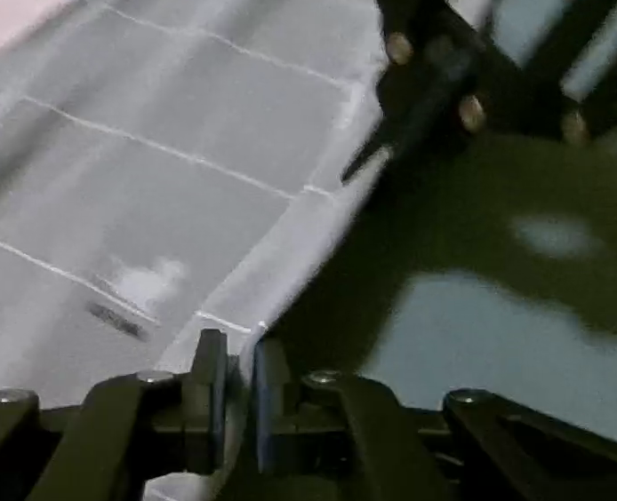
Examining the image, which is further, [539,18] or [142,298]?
[539,18]

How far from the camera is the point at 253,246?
0.207m

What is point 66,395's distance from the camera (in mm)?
182

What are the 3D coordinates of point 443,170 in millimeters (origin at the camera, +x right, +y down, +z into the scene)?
(46, -27, 223)

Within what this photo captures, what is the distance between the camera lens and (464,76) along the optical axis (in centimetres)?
16.0

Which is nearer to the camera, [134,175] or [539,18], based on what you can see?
[134,175]

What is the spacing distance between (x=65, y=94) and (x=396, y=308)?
0.138m

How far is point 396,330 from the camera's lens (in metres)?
0.199

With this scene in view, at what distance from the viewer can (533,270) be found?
0.209 m

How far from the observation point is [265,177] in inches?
8.54

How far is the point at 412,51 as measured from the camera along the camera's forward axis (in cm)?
16.8

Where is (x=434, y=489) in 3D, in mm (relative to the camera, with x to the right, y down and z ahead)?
(15, 28, 73)

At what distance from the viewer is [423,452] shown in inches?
3.38

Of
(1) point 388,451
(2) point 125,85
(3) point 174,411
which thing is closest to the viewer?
(1) point 388,451

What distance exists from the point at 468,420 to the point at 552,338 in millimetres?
115

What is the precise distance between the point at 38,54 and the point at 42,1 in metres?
0.034

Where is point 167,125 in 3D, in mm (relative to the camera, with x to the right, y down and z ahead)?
(-48, -43, 223)

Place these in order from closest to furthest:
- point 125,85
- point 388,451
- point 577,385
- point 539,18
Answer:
point 388,451 → point 577,385 → point 125,85 → point 539,18

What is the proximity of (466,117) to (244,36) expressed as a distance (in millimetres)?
112

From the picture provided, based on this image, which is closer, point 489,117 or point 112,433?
point 112,433

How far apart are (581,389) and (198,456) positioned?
136 millimetres

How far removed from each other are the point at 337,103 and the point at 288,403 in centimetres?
14.1

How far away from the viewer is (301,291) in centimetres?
20.2
